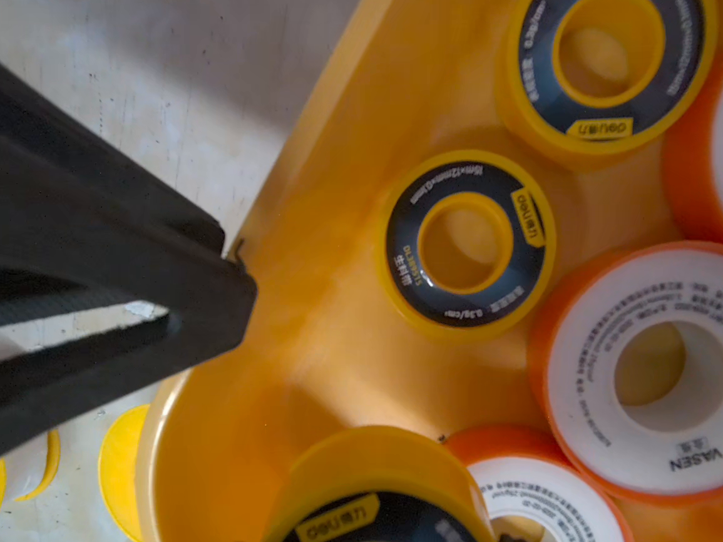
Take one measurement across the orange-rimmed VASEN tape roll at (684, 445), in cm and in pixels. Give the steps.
Real span ≈ 7.1 cm
Edges: (652, 247), (697, 500)
Span in pixels = √((697 − 652)² + (500 − 247)²) = 257 px
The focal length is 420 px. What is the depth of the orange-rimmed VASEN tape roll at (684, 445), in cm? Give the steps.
Distance from the camera = focal length × real span ÷ span in pixels = 420 × 7.1 ÷ 257 = 11.6 cm
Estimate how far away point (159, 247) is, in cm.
7.2
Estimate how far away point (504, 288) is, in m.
0.13
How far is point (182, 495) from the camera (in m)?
0.12
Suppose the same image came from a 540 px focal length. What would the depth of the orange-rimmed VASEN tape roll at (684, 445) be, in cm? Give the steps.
Distance from the camera = focal length × real span ÷ span in pixels = 540 × 7.1 ÷ 257 = 14.9 cm
